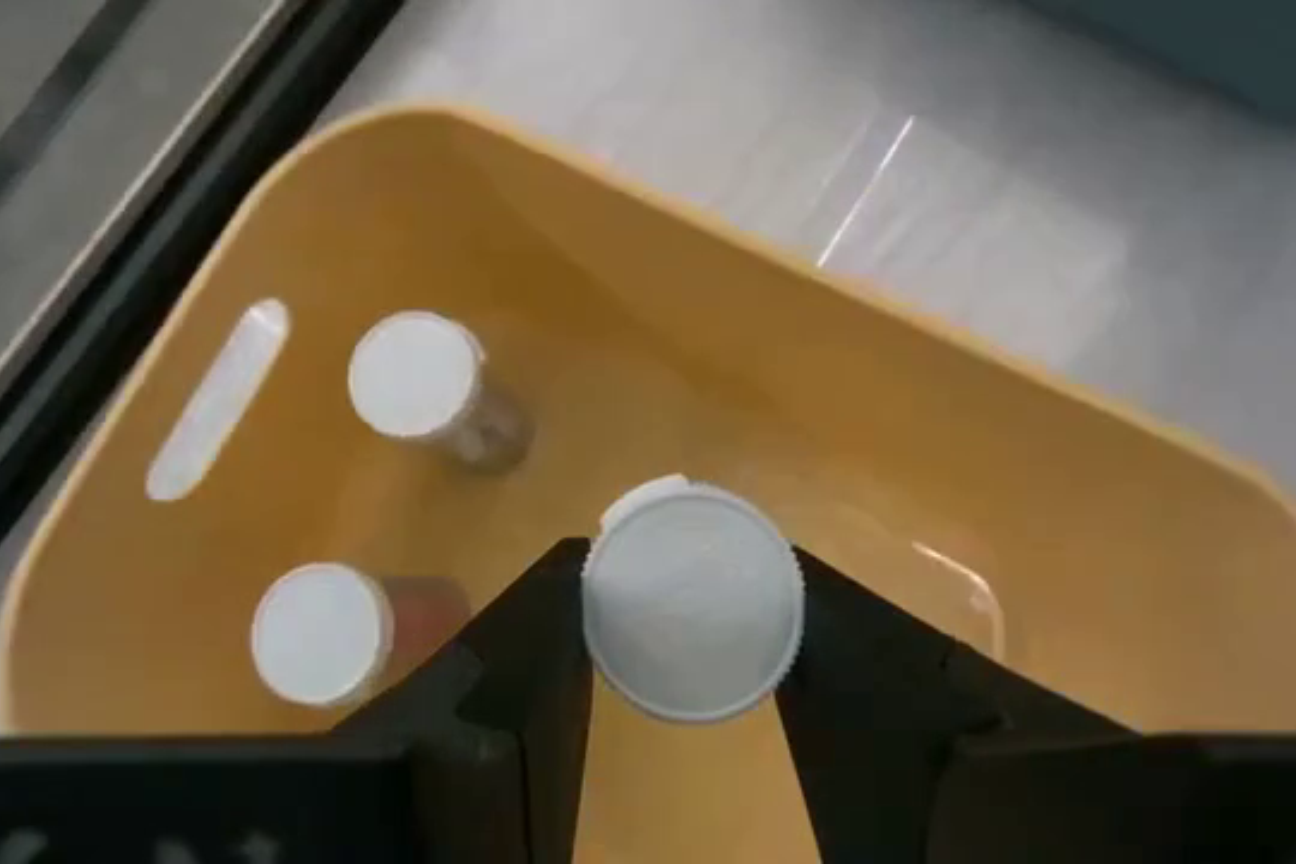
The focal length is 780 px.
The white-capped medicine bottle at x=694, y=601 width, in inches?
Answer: 1.0 in.
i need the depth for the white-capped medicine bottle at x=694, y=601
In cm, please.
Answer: 8.9 cm.
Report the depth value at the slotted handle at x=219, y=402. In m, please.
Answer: 0.162 m.
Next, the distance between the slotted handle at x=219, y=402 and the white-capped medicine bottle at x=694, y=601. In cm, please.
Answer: 12.0 cm.
